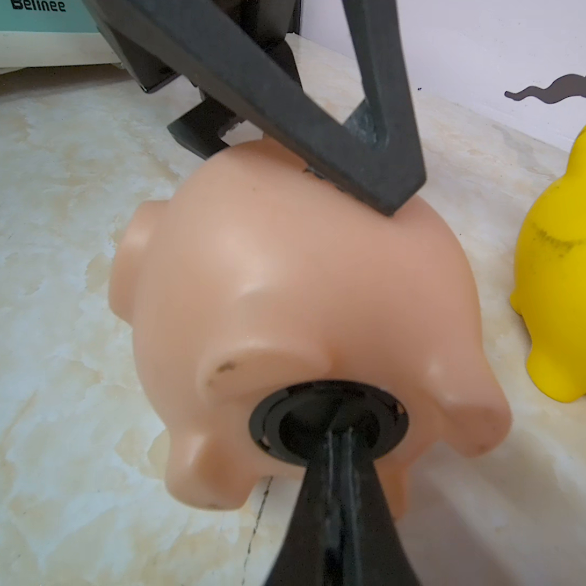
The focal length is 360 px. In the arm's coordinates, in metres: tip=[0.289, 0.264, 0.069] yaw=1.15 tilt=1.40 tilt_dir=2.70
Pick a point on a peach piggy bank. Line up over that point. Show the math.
Peach piggy bank: pixel (285, 304)
Going straight down, the gripper lands at: (343, 457)
Offset right in the picture ≈ -0.019 m
Offset up in the picture ≈ 0.010 m
Picture right, in the arm's axes = (cos(yaw), sin(yaw)) = (cos(1.15), sin(1.15)) = (0.408, 0.913)
Picture up, in the arm's axes = (-sin(yaw), cos(yaw)) = (-0.913, 0.408)
Move = offset right × picture right + offset up × picture up = -0.019 × (0.408, 0.913) + 0.010 × (-0.913, 0.408) = (-0.017, -0.013) m
New position = tip + move = (0.289, 0.264) + (-0.017, -0.013) = (0.272, 0.251) m
Length of the move = √((-0.017)² + (-0.013)²) = 0.021 m
Already lined up (within 0.02 m)? 0.021 ≥ 0.02, so no
